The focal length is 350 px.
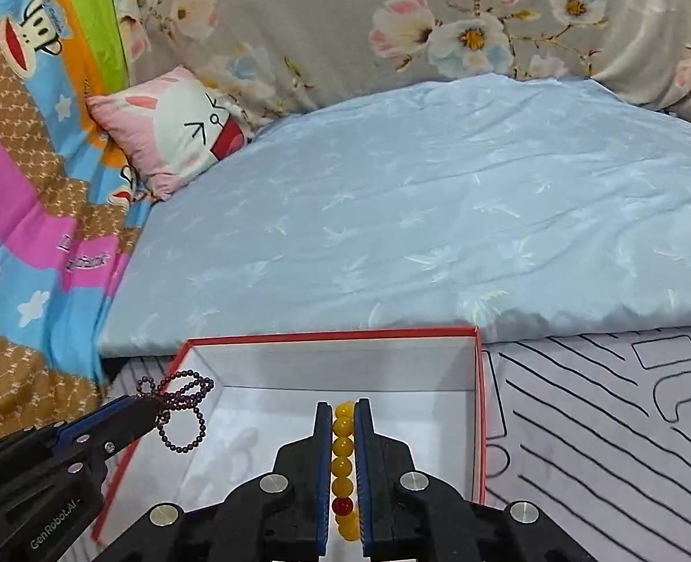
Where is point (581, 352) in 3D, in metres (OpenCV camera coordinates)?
(0.184, 0.050, 0.229)

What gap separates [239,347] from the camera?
0.263m

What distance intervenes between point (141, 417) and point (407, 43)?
960 mm

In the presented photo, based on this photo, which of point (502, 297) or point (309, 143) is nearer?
point (502, 297)

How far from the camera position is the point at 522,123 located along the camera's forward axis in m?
0.566

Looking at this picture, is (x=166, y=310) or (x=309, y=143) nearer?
(x=166, y=310)

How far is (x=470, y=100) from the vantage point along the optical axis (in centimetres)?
72.6

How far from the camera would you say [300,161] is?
2.109 ft

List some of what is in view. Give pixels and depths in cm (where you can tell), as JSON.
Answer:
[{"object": "yellow bead bracelet", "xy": [343, 457]}, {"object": "striped sheet", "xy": [629, 457], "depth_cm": 15.4}]

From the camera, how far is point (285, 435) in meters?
0.250

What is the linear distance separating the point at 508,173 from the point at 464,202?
0.100 metres

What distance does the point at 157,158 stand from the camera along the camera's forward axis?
28.61 inches

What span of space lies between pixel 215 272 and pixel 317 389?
206 millimetres

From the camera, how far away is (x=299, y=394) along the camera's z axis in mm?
278

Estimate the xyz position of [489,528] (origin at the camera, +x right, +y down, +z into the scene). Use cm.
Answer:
(3.0, 5.0, 5.5)

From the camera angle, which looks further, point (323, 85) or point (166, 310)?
point (323, 85)

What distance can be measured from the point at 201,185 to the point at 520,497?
788 millimetres

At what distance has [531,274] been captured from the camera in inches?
10.38
